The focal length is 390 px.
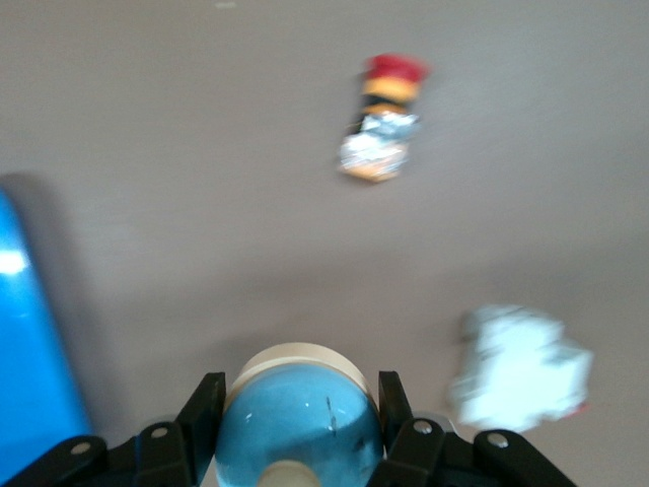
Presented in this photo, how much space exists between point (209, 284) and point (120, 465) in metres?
0.205

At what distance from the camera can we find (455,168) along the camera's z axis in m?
0.285

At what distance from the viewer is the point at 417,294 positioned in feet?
0.974

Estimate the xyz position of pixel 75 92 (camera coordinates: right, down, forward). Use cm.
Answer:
(-19.0, -11.5, 29.3)

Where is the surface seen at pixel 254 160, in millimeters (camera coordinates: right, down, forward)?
(-54, -63, 292)

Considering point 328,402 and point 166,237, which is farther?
point 166,237

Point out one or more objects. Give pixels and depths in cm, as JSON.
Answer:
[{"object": "bell", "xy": [299, 416], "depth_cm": 13.0}]

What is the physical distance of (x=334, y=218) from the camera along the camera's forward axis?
294mm

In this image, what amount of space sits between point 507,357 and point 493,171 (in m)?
0.131

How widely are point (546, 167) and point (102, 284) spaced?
348 millimetres

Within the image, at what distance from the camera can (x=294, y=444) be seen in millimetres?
127

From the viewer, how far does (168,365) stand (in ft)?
1.032

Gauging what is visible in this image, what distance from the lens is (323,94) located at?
0.284 metres

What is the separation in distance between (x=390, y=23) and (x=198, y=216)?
19.8 cm

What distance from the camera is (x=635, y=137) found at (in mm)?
276

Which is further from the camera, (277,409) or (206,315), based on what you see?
(206,315)

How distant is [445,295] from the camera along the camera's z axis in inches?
11.65
